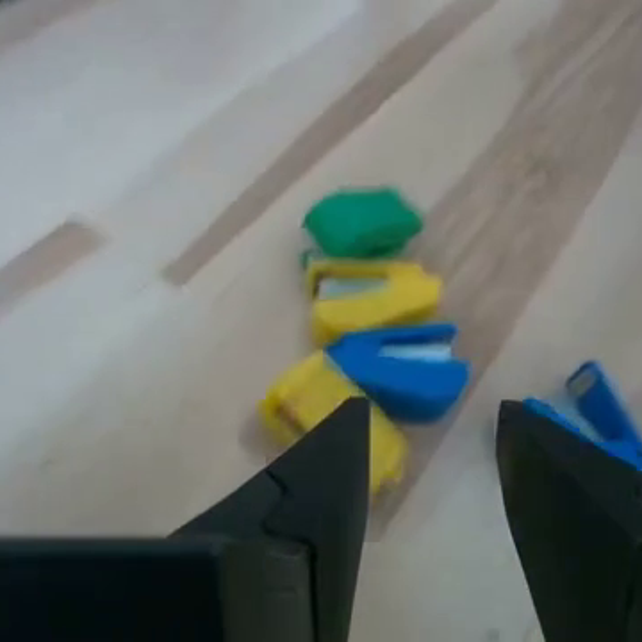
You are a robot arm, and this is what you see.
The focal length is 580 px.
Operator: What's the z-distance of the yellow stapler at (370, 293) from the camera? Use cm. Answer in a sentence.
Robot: The yellow stapler at (370, 293) appears at a camera distance of 16.7 cm.
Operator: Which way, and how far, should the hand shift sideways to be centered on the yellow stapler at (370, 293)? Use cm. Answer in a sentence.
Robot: The off-center distance of the yellow stapler at (370, 293) from the gripper centerline is 1.4 cm left.
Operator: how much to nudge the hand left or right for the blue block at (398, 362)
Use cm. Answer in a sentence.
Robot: Centering the tool tip on the blue block at (398, 362) calls for a sideways translation of 0.6 cm left.
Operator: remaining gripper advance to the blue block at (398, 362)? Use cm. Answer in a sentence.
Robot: Measured along the approach axis, the fingertips are short of the blue block at (398, 362) by 4.6 cm.
